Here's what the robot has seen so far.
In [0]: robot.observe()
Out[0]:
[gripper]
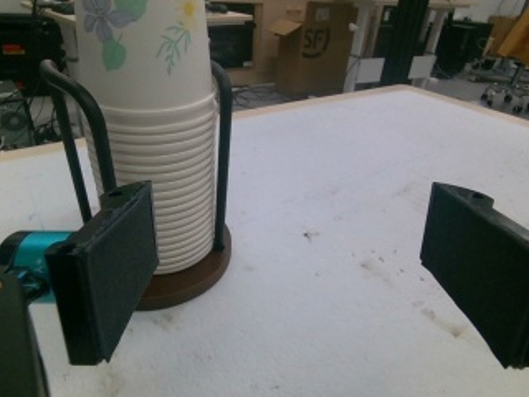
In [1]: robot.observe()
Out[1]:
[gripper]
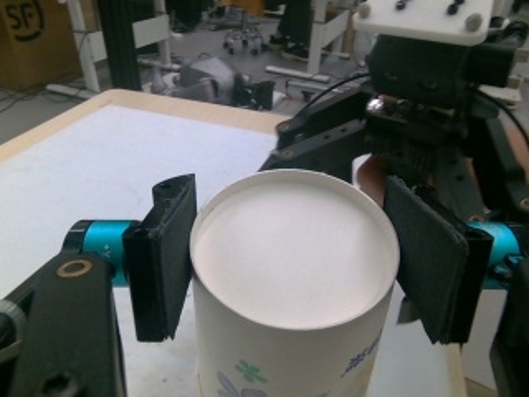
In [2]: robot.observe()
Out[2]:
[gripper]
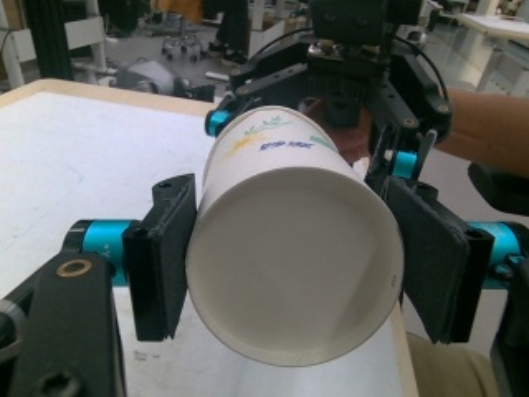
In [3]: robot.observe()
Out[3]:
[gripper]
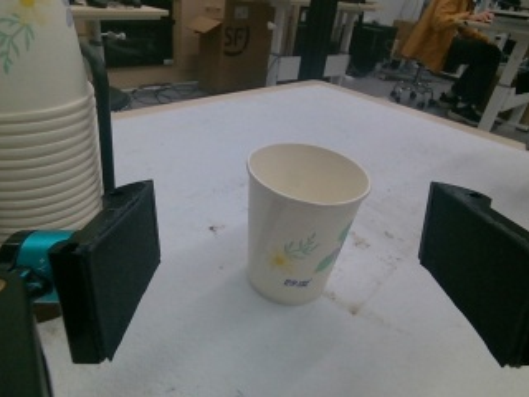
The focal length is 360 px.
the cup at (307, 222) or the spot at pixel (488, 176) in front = cup at (307, 222)
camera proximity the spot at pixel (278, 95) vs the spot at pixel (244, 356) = spot at pixel (244, 356)
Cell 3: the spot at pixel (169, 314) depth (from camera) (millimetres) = 205
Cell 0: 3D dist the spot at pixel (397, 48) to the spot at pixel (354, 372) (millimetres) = 1466
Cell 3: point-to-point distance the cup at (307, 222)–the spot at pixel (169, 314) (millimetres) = 96
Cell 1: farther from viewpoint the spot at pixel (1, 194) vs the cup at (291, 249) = spot at pixel (1, 194)
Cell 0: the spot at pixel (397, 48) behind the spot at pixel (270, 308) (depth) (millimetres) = 1180
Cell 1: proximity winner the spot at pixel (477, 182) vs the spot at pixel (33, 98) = spot at pixel (477, 182)
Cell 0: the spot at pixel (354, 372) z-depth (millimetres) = 190
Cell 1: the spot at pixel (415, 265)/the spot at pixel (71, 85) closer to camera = spot at pixel (415, 265)
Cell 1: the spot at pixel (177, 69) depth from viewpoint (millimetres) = 2563
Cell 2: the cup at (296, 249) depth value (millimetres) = 86
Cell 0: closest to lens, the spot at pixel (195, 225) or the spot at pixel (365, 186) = spot at pixel (195, 225)
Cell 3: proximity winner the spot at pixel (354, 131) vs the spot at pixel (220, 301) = spot at pixel (220, 301)
